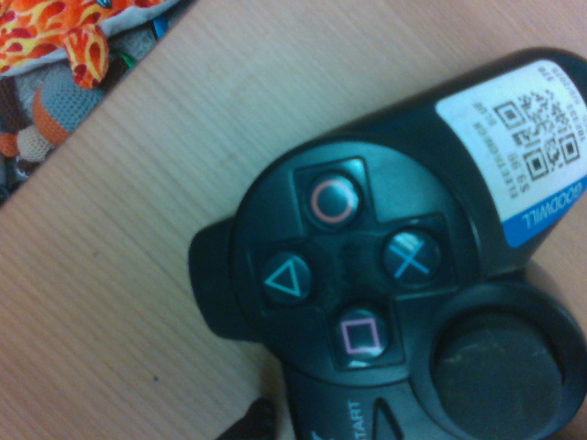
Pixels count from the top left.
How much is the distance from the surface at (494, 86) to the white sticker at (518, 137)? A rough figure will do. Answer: Approximately 1 centimetre.
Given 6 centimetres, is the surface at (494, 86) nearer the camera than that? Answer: No
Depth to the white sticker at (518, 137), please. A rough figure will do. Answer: Its depth is about 10 centimetres.
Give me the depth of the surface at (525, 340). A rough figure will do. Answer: About 9 centimetres from the camera.
